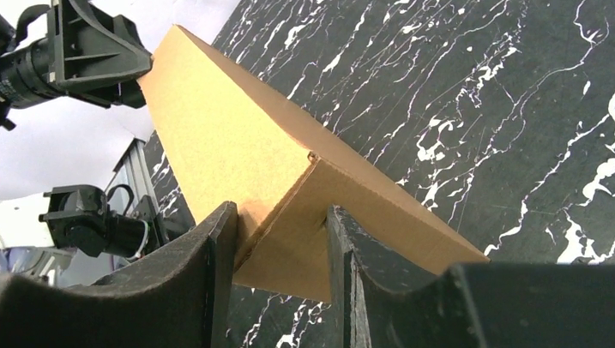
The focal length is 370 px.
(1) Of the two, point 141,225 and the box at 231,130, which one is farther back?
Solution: The farther one is point 141,225.
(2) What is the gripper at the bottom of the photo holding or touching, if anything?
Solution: It has its fingers at the near edge of a cardboard box and seems to be gripping it.
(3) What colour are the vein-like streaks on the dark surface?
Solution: White.
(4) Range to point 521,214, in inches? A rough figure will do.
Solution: 10 inches from the camera.
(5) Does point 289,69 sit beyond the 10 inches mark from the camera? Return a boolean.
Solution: True
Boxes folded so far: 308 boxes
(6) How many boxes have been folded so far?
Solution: 308 boxes.
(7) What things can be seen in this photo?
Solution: A box, robot arms with grippers, and a marbled surface.
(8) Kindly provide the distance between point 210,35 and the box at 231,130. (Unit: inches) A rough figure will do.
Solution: It's about 26 inches.
